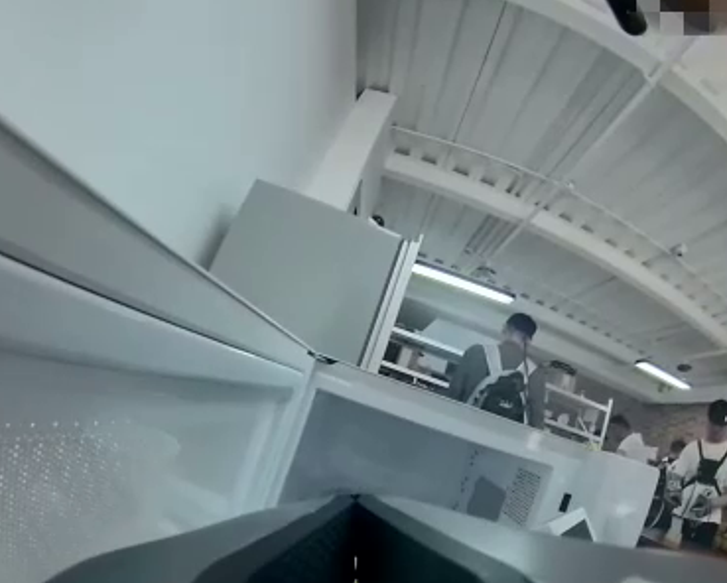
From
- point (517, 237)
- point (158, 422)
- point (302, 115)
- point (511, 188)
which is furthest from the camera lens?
point (517, 237)

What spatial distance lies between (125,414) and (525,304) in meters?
3.872

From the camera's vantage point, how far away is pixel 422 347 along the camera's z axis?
3410 mm

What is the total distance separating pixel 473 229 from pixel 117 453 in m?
3.225

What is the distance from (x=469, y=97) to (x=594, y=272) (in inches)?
80.43

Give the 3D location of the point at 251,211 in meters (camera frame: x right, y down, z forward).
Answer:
(-0.316, -0.235, 0.832)

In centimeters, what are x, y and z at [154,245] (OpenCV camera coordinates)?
(-5.6, -1.5, 7.3)

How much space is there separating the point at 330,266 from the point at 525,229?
2.377 metres

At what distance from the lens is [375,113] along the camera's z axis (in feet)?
6.303

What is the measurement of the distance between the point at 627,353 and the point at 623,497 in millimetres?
4245

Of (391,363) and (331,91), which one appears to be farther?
(391,363)

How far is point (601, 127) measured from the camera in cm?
151.6

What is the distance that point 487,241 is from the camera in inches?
119.88

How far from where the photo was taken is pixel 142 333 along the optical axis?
7.4 centimetres

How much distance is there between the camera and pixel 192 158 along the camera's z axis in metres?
0.721

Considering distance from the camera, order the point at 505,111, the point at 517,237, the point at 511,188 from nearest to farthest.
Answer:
the point at 505,111, the point at 511,188, the point at 517,237

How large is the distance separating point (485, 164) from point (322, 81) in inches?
57.12

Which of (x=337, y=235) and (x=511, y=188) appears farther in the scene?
(x=511, y=188)

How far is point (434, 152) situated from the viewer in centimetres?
236.4

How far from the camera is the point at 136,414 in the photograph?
0.276 ft

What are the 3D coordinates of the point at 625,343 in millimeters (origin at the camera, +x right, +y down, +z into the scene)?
(3313, 502, 3025)

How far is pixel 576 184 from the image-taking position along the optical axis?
1.965 meters

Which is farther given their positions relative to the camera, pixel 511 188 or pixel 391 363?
pixel 391 363
